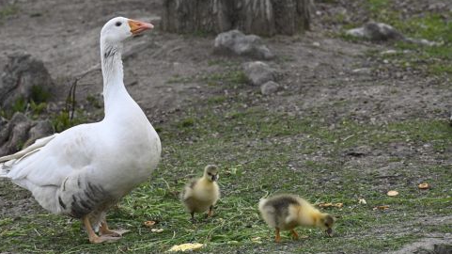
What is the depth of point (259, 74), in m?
22.031
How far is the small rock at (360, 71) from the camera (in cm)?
2235.9
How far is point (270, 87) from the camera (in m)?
21.359
